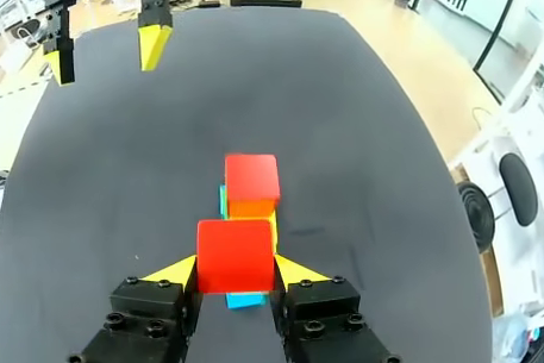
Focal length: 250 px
**Question:** Give your best guess for how wide the red cube at pixel (x=235, y=252) is. Answer in inches.
**Answer:** 1.2 in

